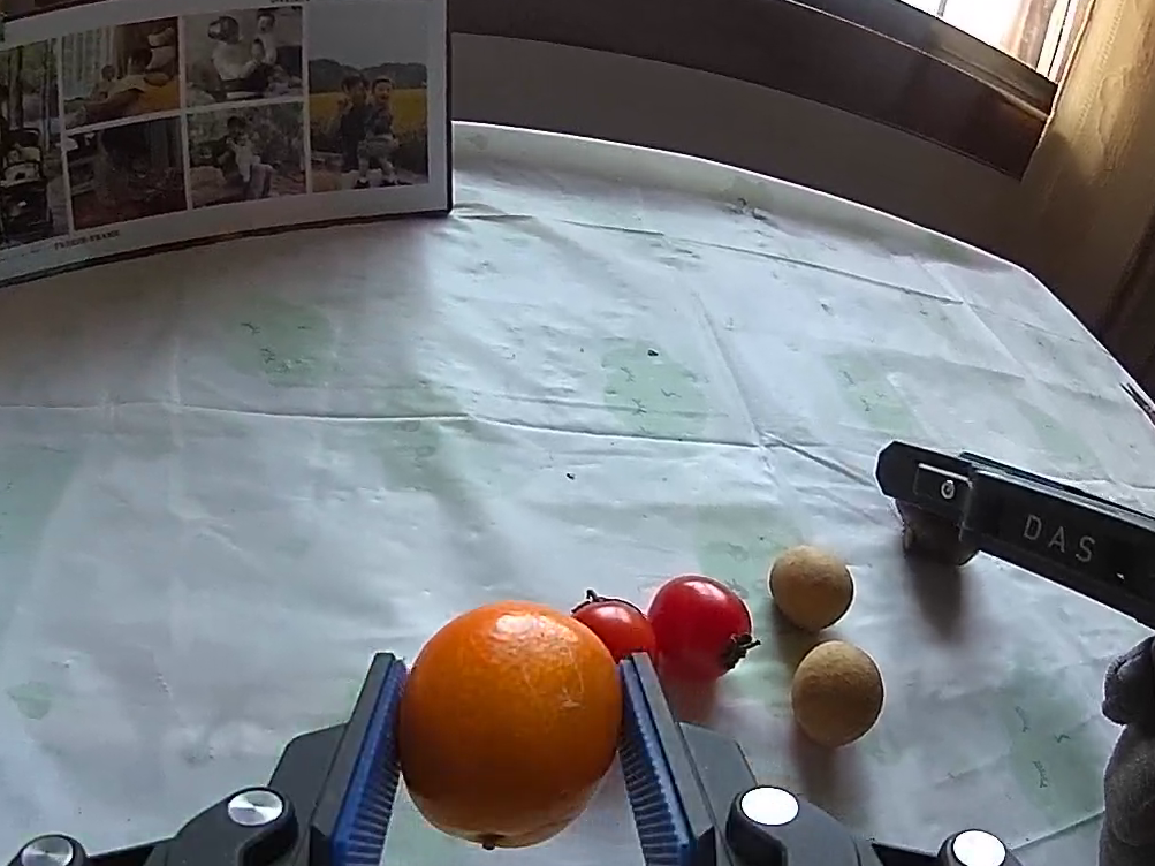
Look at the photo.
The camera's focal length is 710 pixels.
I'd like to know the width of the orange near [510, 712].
Best guess: 3.3 cm.
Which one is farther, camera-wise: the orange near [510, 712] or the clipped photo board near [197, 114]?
The more distant is the clipped photo board.
